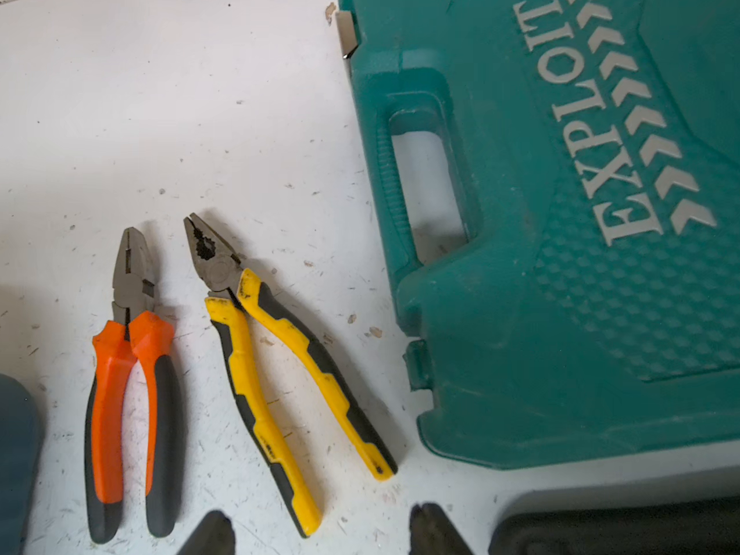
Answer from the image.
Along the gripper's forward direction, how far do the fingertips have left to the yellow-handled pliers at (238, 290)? 135 mm from the fingertips.
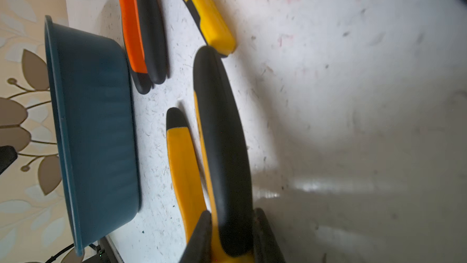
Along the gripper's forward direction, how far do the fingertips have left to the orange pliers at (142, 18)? 91 mm from the fingertips.
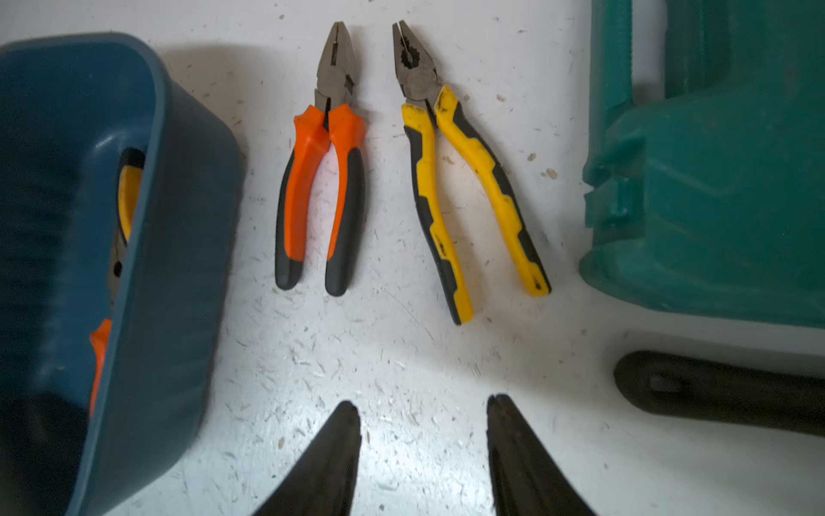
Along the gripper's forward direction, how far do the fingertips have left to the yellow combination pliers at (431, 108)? 132 mm from the fingertips.
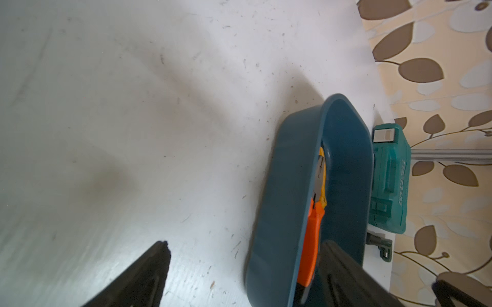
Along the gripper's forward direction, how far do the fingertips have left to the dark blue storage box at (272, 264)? 32 mm from the fingertips.
